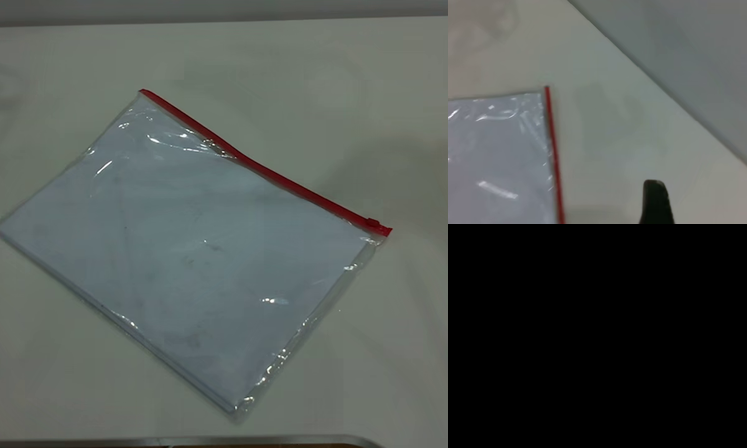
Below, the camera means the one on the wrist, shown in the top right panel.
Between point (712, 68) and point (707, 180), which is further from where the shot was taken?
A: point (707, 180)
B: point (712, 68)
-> A
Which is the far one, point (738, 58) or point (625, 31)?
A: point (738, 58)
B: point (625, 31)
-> B
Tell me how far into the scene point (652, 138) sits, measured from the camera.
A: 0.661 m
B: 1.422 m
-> A
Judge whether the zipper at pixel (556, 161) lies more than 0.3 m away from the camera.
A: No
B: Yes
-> B
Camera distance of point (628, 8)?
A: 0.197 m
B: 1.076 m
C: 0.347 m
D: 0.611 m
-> D
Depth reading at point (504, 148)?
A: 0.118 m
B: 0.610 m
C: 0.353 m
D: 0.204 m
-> B
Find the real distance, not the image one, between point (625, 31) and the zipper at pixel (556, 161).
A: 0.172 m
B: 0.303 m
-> B
